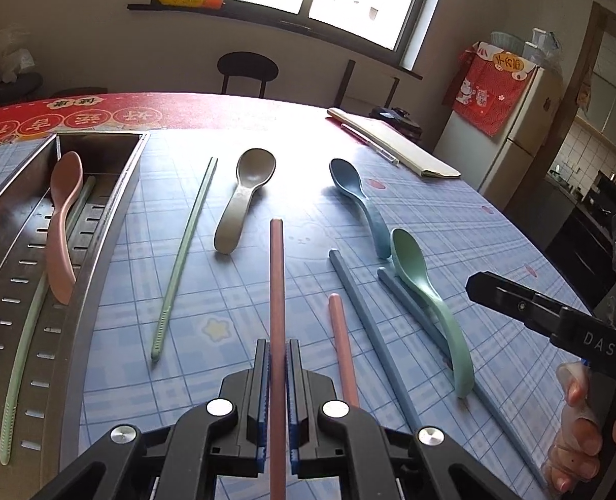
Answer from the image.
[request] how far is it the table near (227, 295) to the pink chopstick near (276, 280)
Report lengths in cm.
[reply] roughly 4.4cm
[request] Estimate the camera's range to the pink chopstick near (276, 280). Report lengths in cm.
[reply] roughly 15.0cm
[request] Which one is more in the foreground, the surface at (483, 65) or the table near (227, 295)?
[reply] the table near (227, 295)
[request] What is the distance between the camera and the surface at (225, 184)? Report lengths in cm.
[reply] roughly 27.5cm
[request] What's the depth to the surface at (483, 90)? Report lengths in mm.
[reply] roughly 1469mm
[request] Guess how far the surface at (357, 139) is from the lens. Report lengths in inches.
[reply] roughly 21.1in
